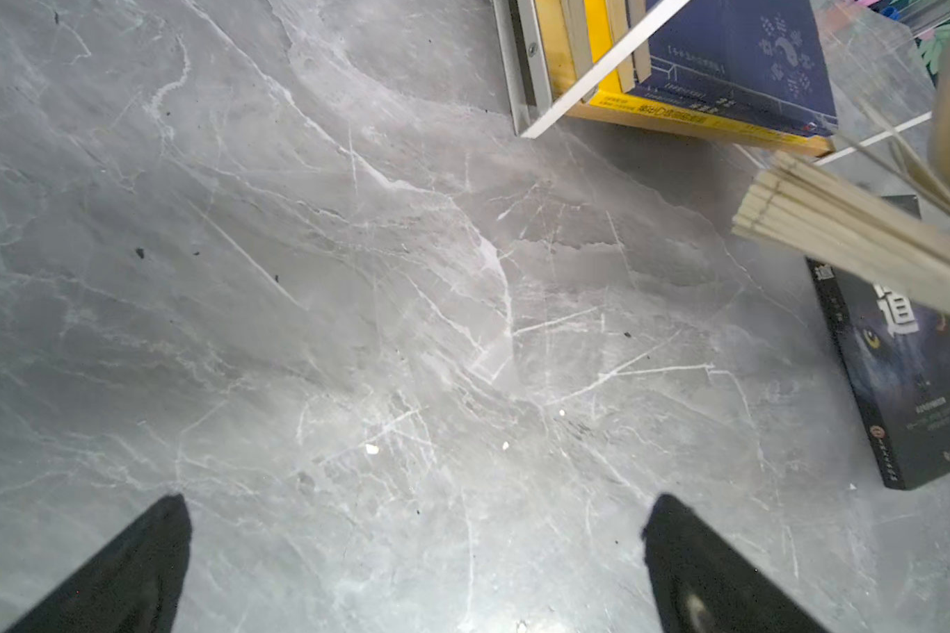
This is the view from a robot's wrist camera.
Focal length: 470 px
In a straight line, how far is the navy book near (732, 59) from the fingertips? about 31.6cm
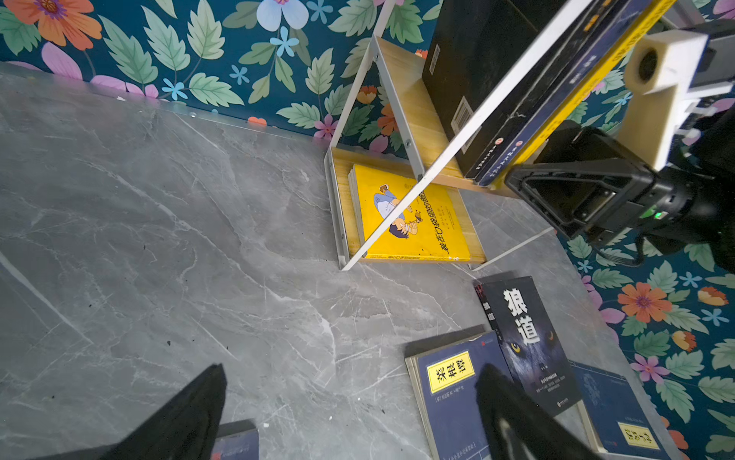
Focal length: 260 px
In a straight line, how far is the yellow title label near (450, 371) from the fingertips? about 32.8cm
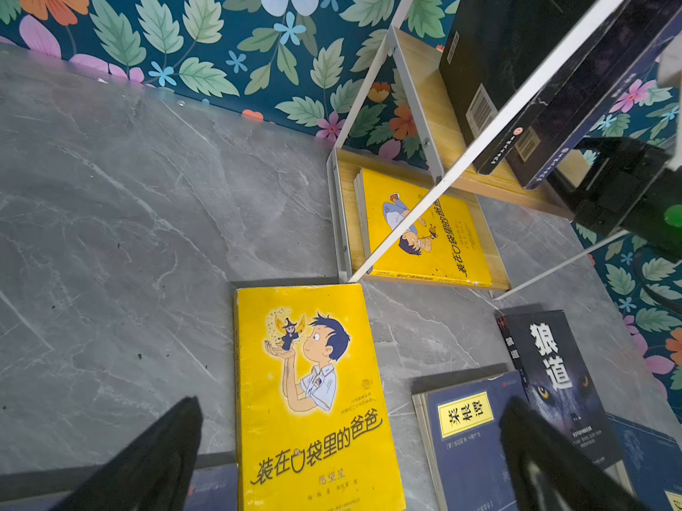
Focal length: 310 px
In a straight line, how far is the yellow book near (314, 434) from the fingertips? about 23.0cm
